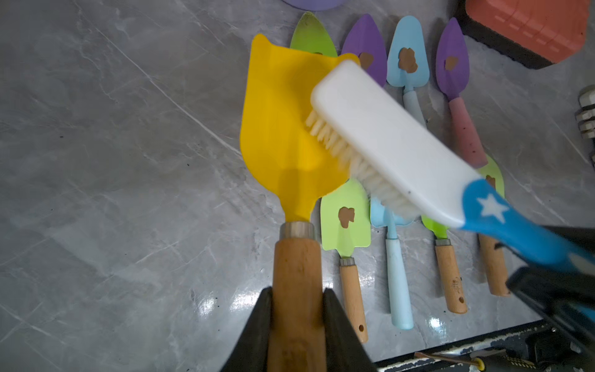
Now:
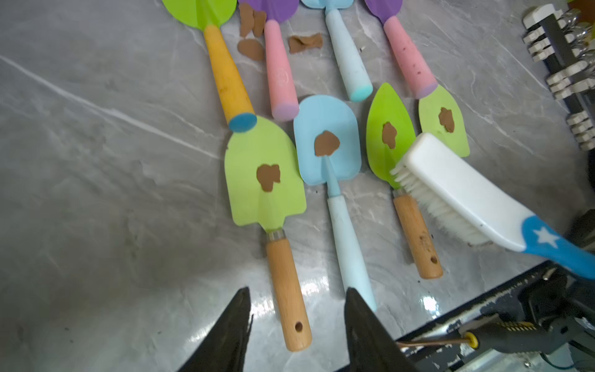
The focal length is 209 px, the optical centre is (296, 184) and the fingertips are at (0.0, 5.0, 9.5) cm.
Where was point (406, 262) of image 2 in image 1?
[436, 295]
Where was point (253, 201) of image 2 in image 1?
[335, 233]
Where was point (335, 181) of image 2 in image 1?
[394, 226]
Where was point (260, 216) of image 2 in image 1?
[338, 245]
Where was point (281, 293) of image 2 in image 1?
[350, 302]
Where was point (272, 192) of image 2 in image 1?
[348, 228]
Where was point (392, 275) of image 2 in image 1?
[424, 302]
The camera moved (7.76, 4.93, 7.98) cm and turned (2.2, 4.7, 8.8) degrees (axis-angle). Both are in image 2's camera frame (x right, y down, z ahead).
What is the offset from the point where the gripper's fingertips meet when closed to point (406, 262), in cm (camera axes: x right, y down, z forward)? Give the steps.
In image 1: (436, 295)
Lens distortion: small
Without the rotation = (436, 295) rotated by (-2.2, -4.7, -8.8) degrees = (430, 278)
Shift in x = 430 − 406 = 24 px
Pixels from centre = 430 − 296 = 134 px
Depth = (focal length × move right − pixels from centre × move ahead) ÷ shift = (209 × 7.76 − 134 × 7.98) ÷ 24 = (1621.84 − 1069.32) ÷ 24 = 552.52 ÷ 24 = 23.0 cm
Right of the camera ≈ 12.2 cm
Down from the camera ≈ 8.1 cm
From the fingertips = (right, down, depth) − fingertips = (12.2, 8.1, 23.0) − (0.0, 5.0, 9.5) = (12.2, 3.1, 13.5) cm
If I closed now, would that point be between the fingertips? no
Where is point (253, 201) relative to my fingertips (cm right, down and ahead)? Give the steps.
In image 1: (335, 233)
Lens distortion: small
Without the rotation = (335, 233) rotated by (-2.2, -4.7, -8.8) degrees = (325, 236)
Shift in x = 325 − 253 = 72 px
Pixels from centre = 325 − 296 = 29 px
Depth = (focal length × move right − pixels from centre × move ahead) ÷ shift = (209 × 7.76 − 29 × 7.98) ÷ 72 = (1621.84 − 231.42) ÷ 72 = 1390.42 ÷ 72 = 19.3 cm
Right of the camera = (x − centre x) × depth ÷ focal length = (253 − 296) × 19.3 ÷ 209 = -4.0 cm
Down from the camera = (y − centre y) × depth ÷ focal length = (201 − 184) × 19.3 ÷ 209 = 1.6 cm
From the fingertips = (right, down, depth) − fingertips = (-4.0, 1.6, 19.3) − (0.0, 5.0, 9.5) = (-4.0, -3.4, 9.8) cm
If I closed now, would that point be between the fingertips? no
